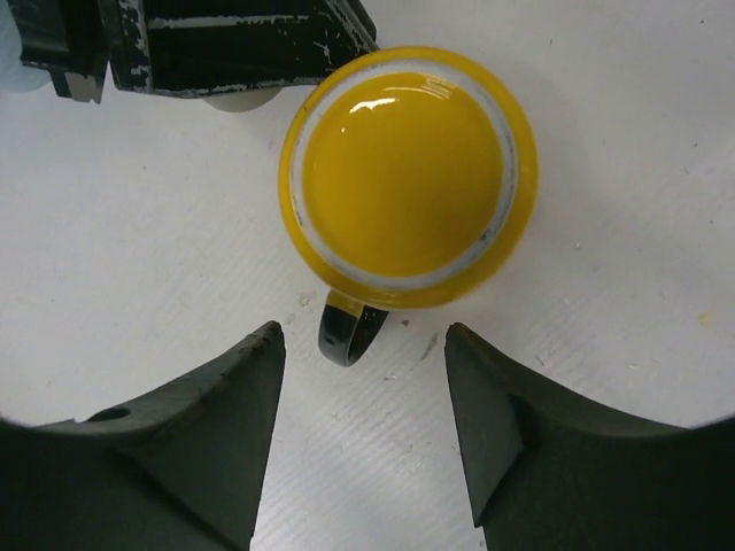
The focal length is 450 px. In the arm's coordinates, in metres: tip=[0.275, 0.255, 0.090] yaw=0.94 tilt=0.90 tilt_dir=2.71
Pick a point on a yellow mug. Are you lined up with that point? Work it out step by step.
Yellow mug: at (409, 171)
Going straight down, the gripper lands at: (375, 326)
Offset right in the image ≈ 0.016 m
Offset up in the image ≈ 0.051 m
Image right, in the arm's axes = (cos(yaw), sin(yaw)) = (cos(0.94), sin(0.94)) = (0.590, 0.808)
Image up, in the arm's axes = (-sin(yaw), cos(yaw)) = (-0.808, 0.590)
Move = offset right × image right + offset up × image up = 0.016 × (0.590, 0.808) + 0.051 × (-0.808, 0.590) = (-0.032, 0.043) m
New position = tip + move = (0.275, 0.255) + (-0.032, 0.043) = (0.243, 0.298) m
Distance to move = √((-0.032)² + 0.043²) = 0.054 m
Lined up (within 0.02 m)? 0.054 ≥ 0.02, so no
